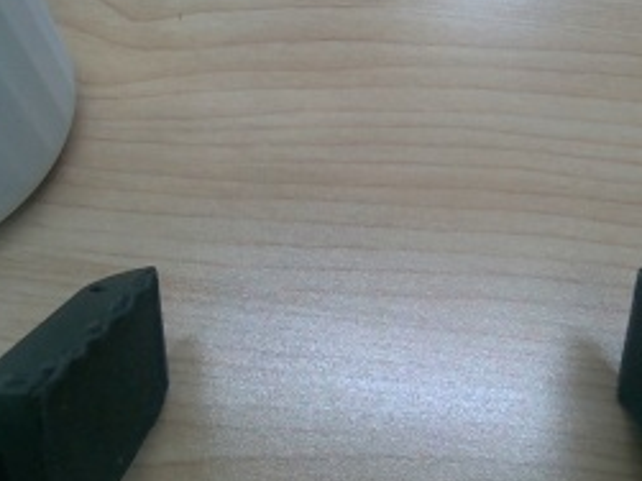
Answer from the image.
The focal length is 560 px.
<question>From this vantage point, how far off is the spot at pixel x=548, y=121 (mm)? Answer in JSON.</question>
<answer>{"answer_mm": 137}</answer>
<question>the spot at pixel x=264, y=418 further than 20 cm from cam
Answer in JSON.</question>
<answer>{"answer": false}</answer>
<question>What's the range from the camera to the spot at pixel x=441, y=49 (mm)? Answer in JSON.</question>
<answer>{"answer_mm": 148}</answer>
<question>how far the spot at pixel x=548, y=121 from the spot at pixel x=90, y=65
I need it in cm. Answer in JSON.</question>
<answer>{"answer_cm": 11.8}</answer>
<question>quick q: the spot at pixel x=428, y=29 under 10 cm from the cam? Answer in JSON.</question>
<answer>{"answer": false}</answer>
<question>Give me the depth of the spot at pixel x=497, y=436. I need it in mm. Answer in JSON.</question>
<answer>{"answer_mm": 101}</answer>
